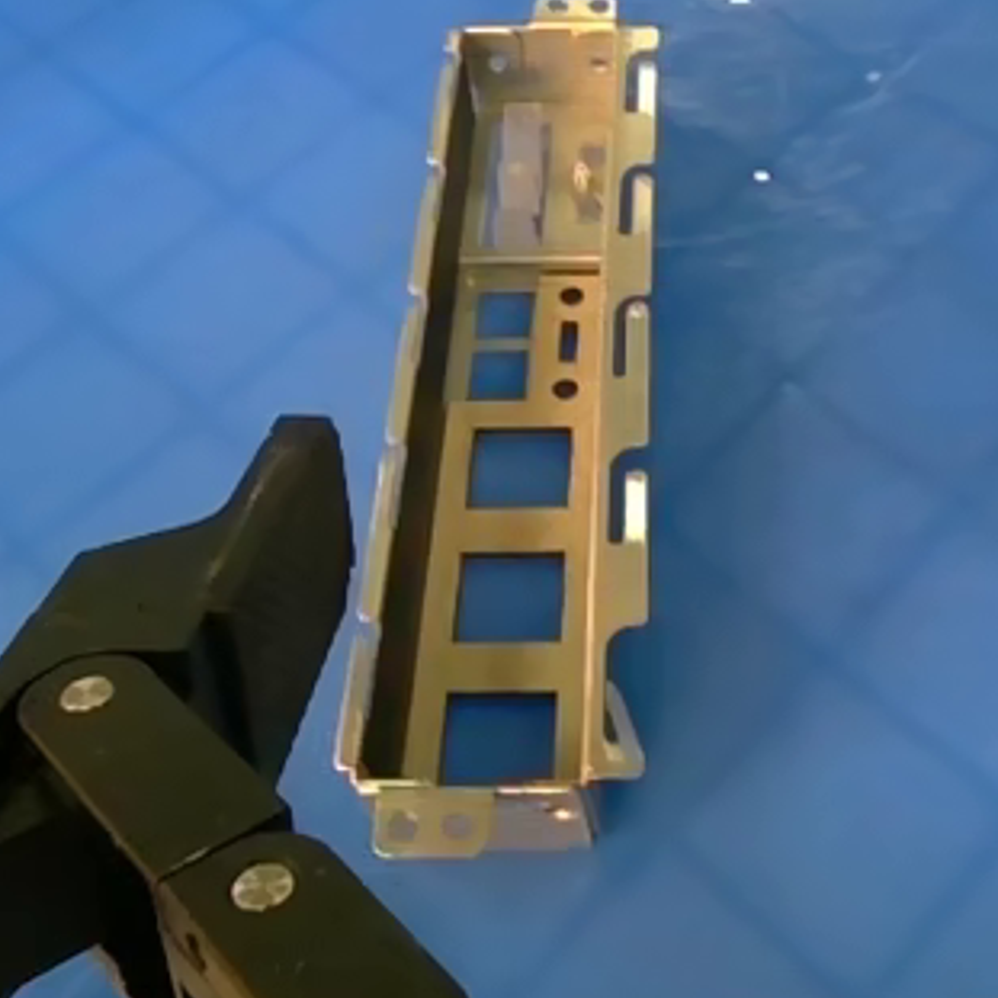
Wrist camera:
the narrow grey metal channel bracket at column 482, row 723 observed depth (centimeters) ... 18
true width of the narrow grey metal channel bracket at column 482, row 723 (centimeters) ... 4
